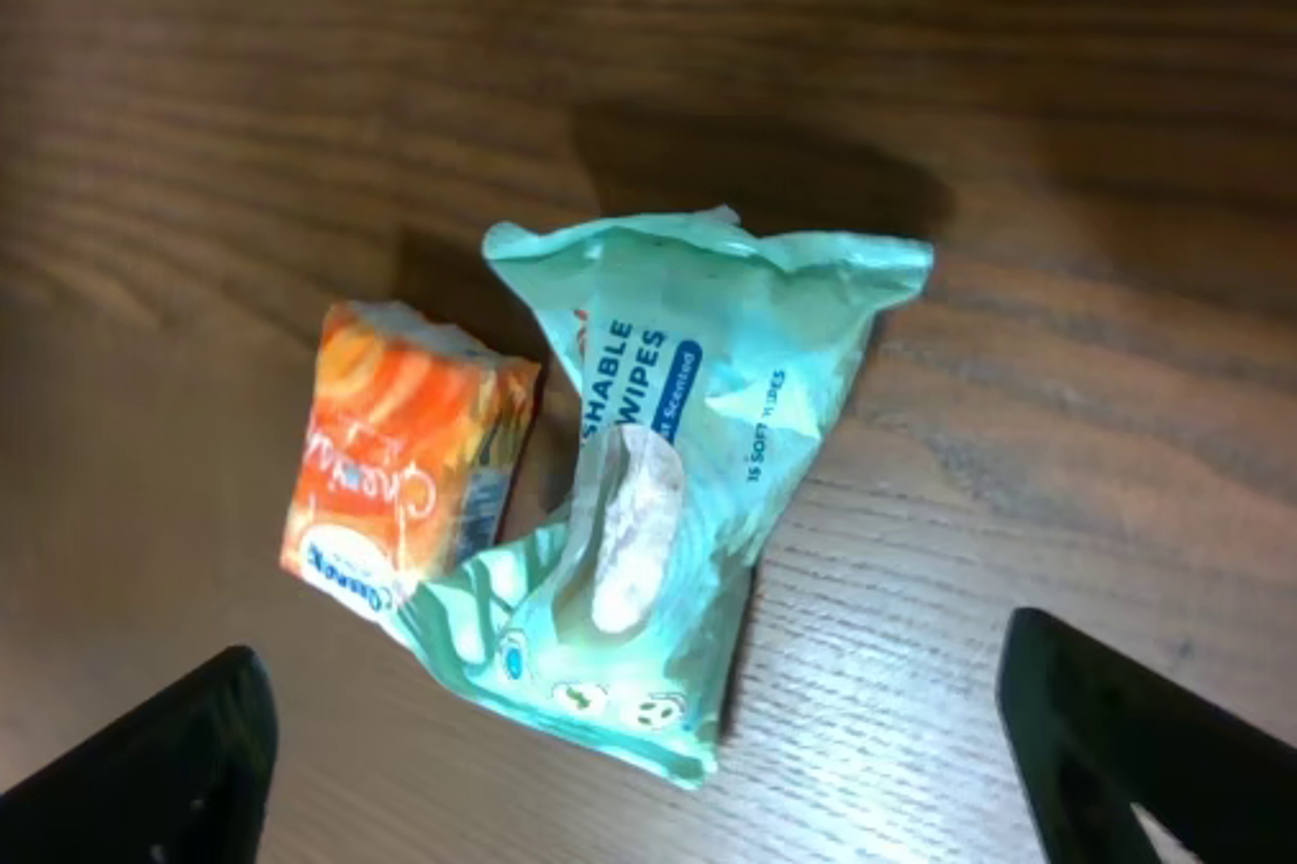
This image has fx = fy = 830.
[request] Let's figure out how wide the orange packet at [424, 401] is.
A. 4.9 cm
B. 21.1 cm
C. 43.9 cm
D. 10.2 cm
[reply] A. 4.9 cm
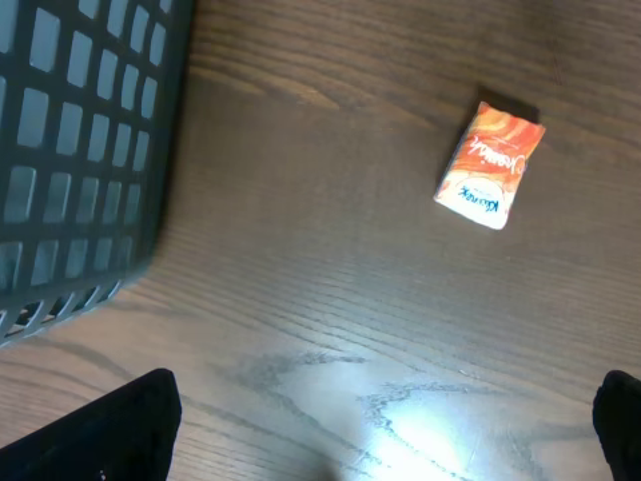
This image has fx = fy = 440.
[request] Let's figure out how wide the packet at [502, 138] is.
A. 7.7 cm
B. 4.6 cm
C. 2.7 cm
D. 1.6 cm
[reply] B. 4.6 cm
